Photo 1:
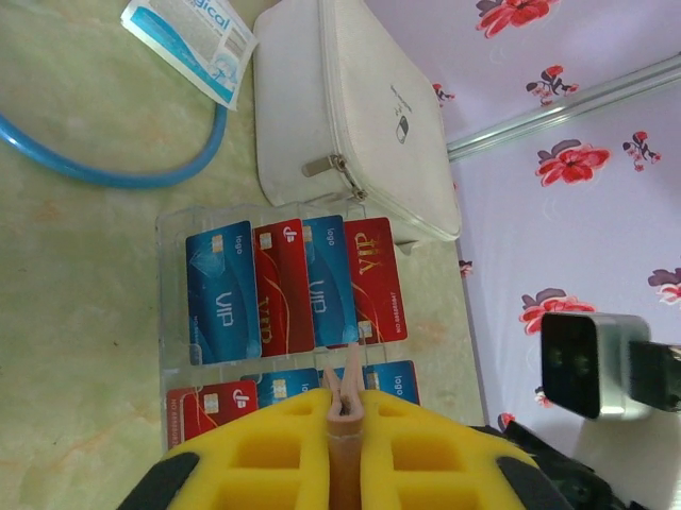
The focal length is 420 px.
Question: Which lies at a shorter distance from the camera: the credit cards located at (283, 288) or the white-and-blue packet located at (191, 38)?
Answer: The credit cards.

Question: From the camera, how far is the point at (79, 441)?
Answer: 21 cm.

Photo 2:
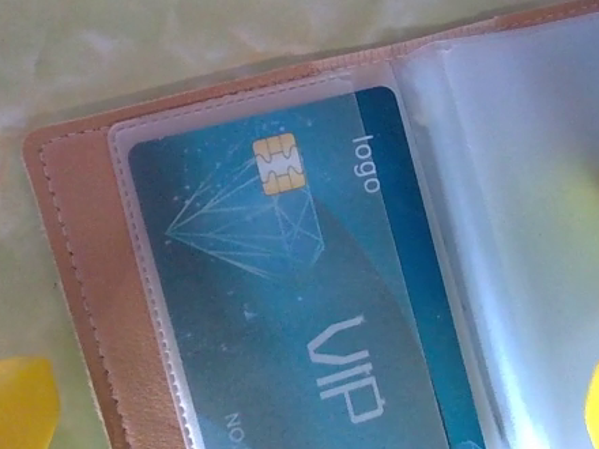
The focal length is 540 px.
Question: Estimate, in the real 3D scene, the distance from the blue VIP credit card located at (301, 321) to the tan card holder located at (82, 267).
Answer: 4 cm.

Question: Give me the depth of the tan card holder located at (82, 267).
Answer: 10 cm.

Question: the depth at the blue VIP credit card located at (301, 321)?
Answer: 11 cm.

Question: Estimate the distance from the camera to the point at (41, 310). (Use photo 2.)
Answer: 11 cm.

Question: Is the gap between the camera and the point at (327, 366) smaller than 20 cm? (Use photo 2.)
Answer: Yes.

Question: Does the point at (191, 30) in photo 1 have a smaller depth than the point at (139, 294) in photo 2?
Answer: No.

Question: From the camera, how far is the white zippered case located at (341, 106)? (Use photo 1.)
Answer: 32 cm.

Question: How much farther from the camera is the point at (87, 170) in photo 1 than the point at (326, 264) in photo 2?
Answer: 13 cm.

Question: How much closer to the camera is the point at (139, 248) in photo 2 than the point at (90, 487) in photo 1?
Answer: 10 cm.

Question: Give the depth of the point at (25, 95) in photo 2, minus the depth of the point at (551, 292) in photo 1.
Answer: -63 cm.

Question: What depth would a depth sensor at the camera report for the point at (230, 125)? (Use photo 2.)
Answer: 10 cm.

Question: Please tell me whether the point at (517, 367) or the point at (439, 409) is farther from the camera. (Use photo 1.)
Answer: The point at (517, 367).

